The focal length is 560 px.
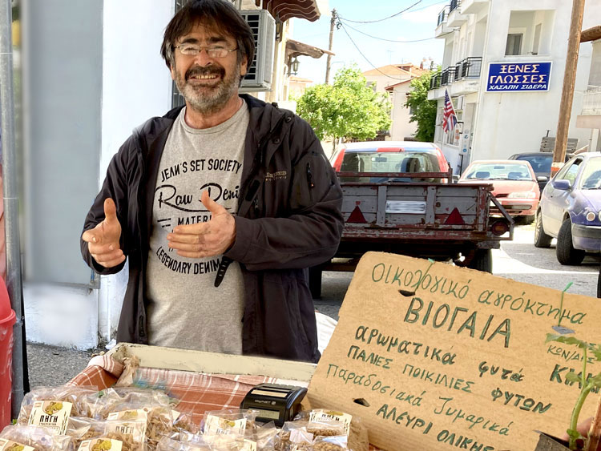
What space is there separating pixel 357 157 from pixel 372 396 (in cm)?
641

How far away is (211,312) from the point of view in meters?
1.93

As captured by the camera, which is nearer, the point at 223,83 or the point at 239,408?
the point at 239,408

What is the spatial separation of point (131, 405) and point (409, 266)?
0.72m

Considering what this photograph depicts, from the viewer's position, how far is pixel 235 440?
1.11 meters

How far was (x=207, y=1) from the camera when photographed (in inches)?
82.2

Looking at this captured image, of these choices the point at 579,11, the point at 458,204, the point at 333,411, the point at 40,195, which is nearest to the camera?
the point at 333,411

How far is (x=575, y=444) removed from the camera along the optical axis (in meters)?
0.95

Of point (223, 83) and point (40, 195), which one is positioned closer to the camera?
point (223, 83)

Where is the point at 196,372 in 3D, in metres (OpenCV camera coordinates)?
(-0.29, 0.42, 1.58)

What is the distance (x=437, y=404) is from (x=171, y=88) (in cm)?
427

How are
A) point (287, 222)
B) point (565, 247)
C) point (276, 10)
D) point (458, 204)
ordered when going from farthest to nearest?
point (276, 10)
point (565, 247)
point (458, 204)
point (287, 222)

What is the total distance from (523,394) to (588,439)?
27 centimetres

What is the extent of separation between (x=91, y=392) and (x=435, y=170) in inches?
255

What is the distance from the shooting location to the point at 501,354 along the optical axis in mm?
1252

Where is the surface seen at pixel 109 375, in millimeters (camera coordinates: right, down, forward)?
(-519, 407, 1521)

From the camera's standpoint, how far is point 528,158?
18.7 m

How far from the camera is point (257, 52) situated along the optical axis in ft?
19.9

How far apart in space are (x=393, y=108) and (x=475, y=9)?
28.8m

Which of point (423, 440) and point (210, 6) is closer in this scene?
point (423, 440)

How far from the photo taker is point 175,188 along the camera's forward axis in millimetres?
2004

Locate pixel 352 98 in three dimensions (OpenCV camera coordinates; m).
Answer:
(2.80, -6.75, 29.86)

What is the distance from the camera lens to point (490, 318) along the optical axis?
1.28m
